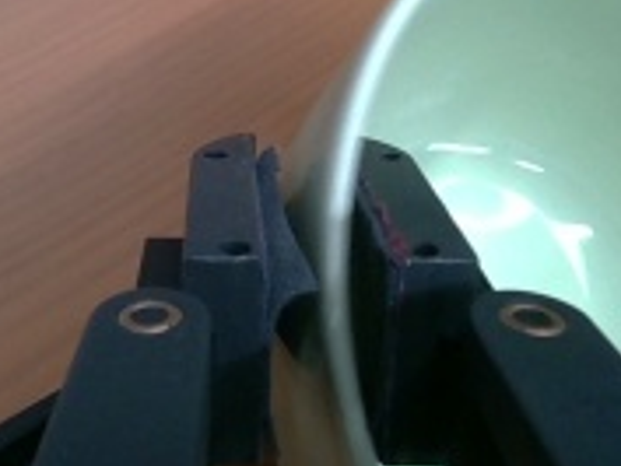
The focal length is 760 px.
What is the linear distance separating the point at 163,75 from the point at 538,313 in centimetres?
10.0

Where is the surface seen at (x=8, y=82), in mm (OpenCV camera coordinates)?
(-58, -29, 138)

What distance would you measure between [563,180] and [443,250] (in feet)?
0.338

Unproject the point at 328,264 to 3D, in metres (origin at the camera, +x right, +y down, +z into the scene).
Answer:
(0.002, 0.003, 0.087)

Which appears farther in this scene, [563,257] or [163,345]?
[563,257]

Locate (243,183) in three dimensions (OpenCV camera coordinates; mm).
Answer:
(-8, -6, 94)

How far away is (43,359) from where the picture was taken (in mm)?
131

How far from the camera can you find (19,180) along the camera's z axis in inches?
5.33

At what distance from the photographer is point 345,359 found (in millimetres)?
84

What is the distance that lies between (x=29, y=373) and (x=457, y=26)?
0.320 ft

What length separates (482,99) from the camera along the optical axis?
6.39 inches

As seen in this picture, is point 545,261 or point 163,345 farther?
point 545,261

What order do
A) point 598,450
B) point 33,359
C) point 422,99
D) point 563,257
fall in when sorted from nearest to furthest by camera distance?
point 598,450 → point 33,359 → point 422,99 → point 563,257

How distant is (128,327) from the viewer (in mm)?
71

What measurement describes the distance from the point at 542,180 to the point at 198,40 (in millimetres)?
81

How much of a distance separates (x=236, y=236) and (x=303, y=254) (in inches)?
0.41

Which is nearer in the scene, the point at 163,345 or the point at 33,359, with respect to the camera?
the point at 163,345

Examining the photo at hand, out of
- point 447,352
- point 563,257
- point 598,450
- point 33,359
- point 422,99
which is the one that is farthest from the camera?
point 563,257

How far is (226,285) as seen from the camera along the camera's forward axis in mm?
78

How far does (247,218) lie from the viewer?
8.5 centimetres

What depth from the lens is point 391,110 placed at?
15.3 cm

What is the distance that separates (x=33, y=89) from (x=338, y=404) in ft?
0.299

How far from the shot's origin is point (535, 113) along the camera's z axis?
0.546 feet
